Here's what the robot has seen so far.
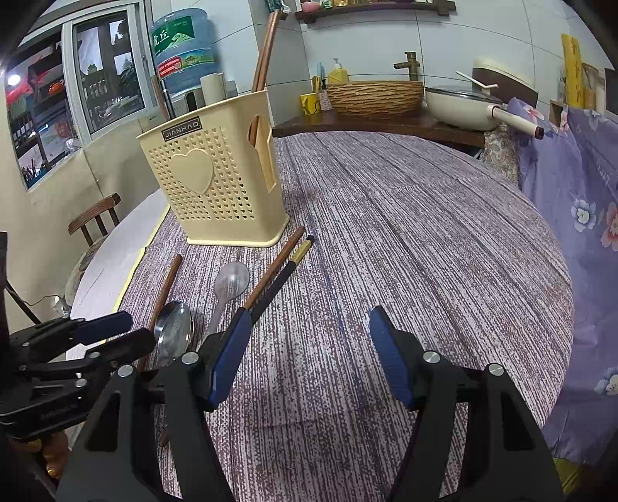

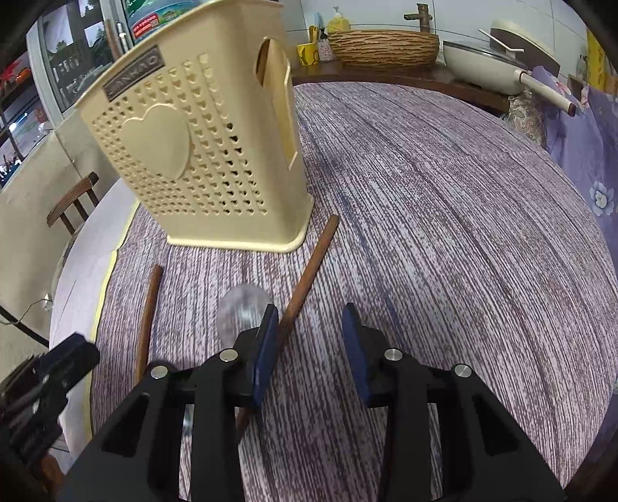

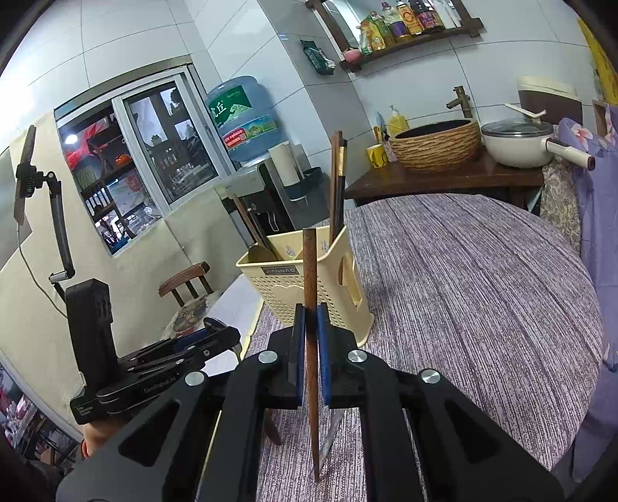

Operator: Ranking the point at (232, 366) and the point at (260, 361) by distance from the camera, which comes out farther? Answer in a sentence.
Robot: When the point at (232, 366) and the point at (260, 361) are compared by camera distance, the farther is the point at (232, 366).
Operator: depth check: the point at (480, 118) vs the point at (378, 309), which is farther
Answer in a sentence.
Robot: Between the point at (480, 118) and the point at (378, 309), the object deeper in the scene is the point at (480, 118).
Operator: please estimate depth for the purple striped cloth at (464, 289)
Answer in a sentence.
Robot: The depth of the purple striped cloth at (464, 289) is 29 centimeters.
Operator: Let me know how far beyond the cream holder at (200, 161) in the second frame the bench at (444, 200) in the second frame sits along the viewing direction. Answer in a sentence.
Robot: The difference in camera distance, the bench at (444, 200) in the second frame minus the cream holder at (200, 161) in the second frame, is 6 centimeters.
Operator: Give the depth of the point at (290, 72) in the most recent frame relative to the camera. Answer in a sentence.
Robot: The point at (290, 72) in the most recent frame has a depth from the camera of 80 centimeters.
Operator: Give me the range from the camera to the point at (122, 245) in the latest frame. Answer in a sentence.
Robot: The point at (122, 245) in the latest frame appears at a camera distance of 85 centimeters.
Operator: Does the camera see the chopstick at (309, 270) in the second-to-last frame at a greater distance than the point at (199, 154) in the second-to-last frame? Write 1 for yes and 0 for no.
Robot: 1
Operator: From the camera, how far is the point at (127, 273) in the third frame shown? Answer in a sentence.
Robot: The camera is separated from the point at (127, 273) in the third frame shown by 79 centimeters.
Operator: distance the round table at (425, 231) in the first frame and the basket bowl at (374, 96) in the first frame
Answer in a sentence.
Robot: The direct distance between the round table at (425, 231) in the first frame and the basket bowl at (374, 96) in the first frame works out to 63 centimeters.
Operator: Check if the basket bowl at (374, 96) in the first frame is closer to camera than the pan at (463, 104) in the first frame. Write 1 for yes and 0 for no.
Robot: 0
